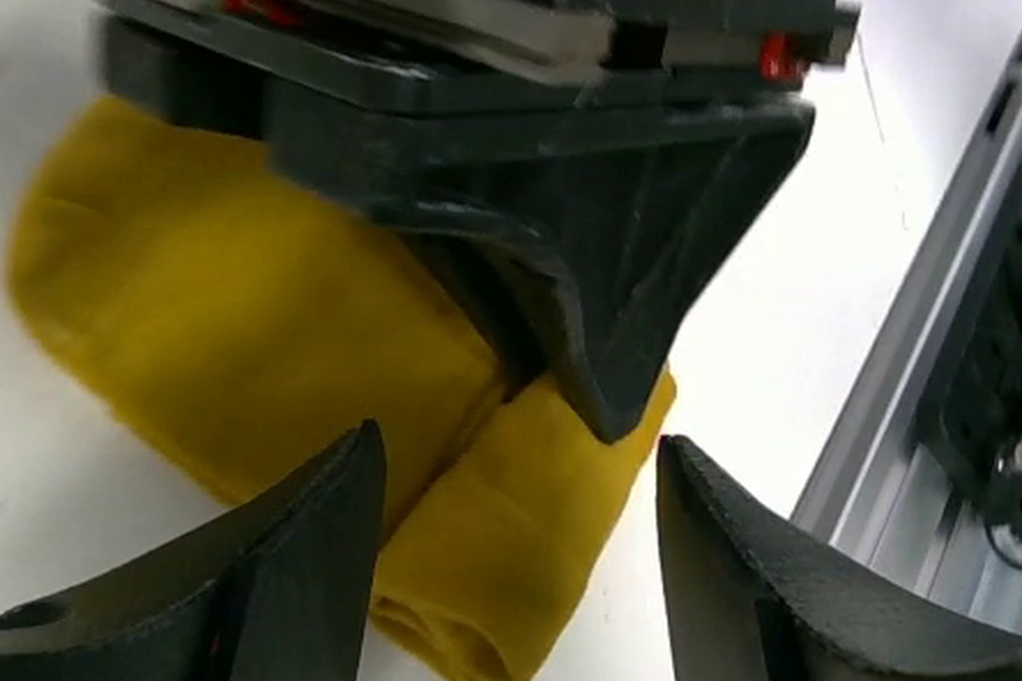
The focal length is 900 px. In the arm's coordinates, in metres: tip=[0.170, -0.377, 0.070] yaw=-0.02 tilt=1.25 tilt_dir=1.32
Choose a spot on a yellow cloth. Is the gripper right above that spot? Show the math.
Yellow cloth: pixel (242, 320)
Spot straight below the gripper: (396, 484)
Offset right in the image ≈ -0.034 m
Offset up in the image ≈ 0.030 m
Image right, in the arm's axes = (cos(yaw), sin(yaw)) = (cos(-0.02), sin(-0.02)) = (1.000, -0.020)
Image up, in the arm's axes = (-sin(yaw), cos(yaw)) = (0.020, 1.000)
Move = offset right × image right + offset up × image up = -0.034 × (1.000, -0.020) + 0.030 × (0.020, 1.000) = (-0.033, 0.031) m
Goal = tip + move = (0.170, -0.377) + (-0.033, 0.031) = (0.137, -0.346) m
Length of the move = √((-0.033)² + 0.031²) = 0.045 m
Lined up (within 0.02 m)? 0.045 ≥ 0.02, so no
